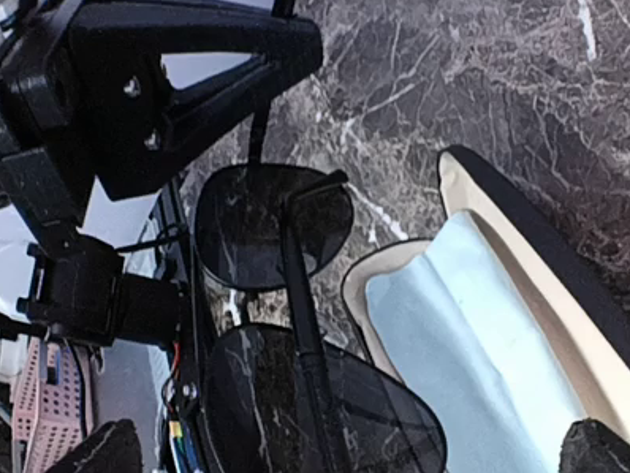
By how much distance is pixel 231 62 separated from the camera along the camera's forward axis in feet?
1.904

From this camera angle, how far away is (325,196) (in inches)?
7.50

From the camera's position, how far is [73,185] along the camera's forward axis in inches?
5.89

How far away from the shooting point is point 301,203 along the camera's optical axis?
0.613 feet

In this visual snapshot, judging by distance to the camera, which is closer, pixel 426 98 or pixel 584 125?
pixel 584 125

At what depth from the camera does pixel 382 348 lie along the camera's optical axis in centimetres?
22.9

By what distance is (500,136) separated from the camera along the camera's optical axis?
0.253 m

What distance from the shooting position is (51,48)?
0.429 ft

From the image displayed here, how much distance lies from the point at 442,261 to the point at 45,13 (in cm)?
19.4

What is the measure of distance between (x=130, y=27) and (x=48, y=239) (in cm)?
7.0

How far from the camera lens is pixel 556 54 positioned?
232 millimetres

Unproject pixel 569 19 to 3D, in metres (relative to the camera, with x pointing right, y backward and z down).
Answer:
(0.124, -0.229, -0.104)

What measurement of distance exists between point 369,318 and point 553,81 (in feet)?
0.461

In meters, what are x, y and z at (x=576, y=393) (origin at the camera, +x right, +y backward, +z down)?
(0.094, -0.178, 0.059)

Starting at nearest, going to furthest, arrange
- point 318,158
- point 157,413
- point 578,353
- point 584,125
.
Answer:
point 578,353, point 584,125, point 318,158, point 157,413

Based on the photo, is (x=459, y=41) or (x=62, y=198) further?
(x=459, y=41)

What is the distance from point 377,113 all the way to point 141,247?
355mm

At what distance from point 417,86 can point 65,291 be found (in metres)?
0.308

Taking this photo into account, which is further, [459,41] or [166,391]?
[166,391]

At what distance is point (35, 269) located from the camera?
0.399m

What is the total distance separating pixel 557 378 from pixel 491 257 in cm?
6.2

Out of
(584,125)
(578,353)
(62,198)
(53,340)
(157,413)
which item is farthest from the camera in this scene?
(53,340)

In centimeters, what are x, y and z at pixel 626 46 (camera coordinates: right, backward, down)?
(13.7, -20.1, -8.1)
